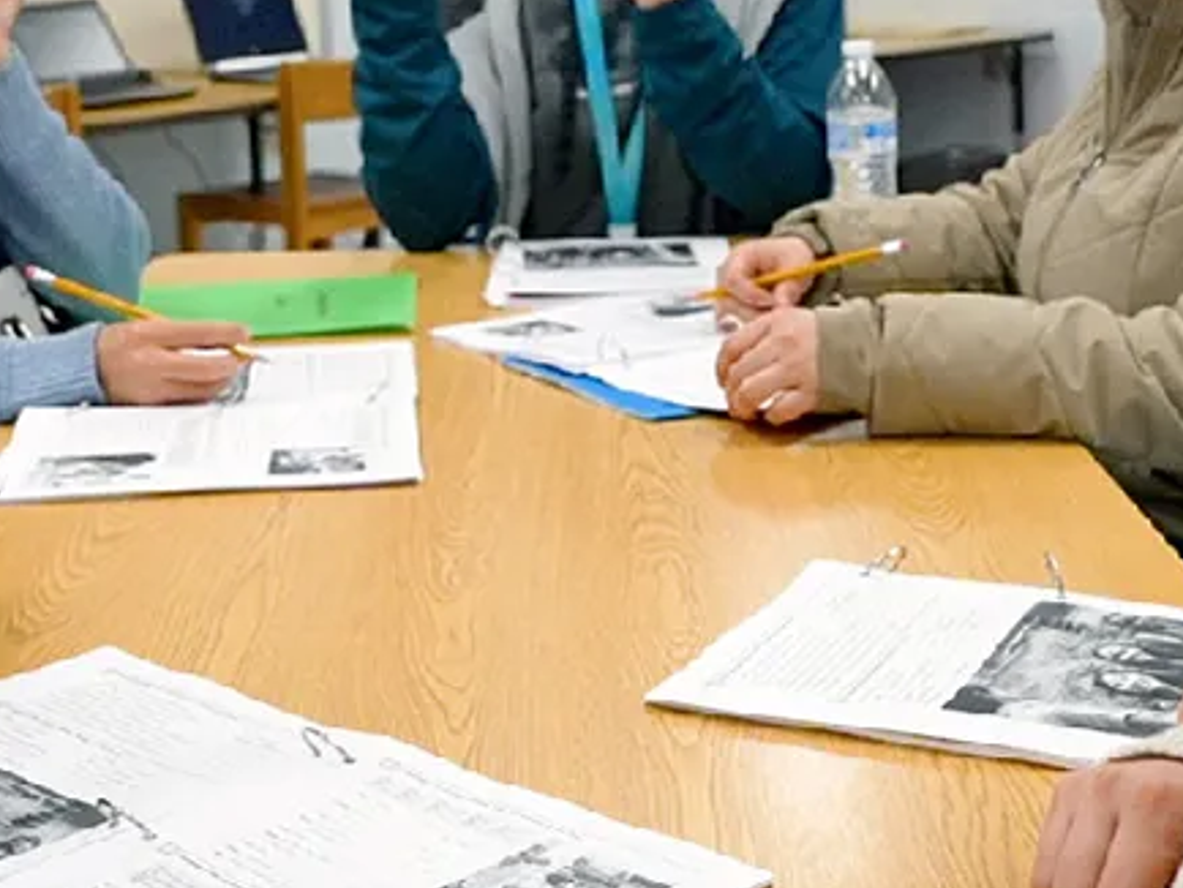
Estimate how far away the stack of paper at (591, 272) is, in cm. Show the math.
Edges: (489, 274), (723, 262)
Physical span ≈ 27.6 cm
Span in pixels = √((723 - 489)² + (274 - 262)²) = 234 px
Focal length ≈ 2120 px
Depth = focal length × physical span / span in pixels = 2120 × 27.6 / 234 = 250.1 cm
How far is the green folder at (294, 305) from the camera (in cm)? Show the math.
Edges: (142, 306), (416, 293)
Physical span ≈ 30.5 cm
Span in pixels = √((416 - 142)² + (306 - 293)²) = 274 px
Depth = focal length × physical span / span in pixels = 2120 × 30.5 / 274 = 236.0 cm
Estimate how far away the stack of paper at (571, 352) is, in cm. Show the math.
Edges: (435, 336), (722, 336)
Physical span ≈ 28.6 cm
Span in pixels = 722 - 435 = 287 px
Depth = focal length × physical span / span in pixels = 2120 × 28.6 / 287 = 211.3 cm
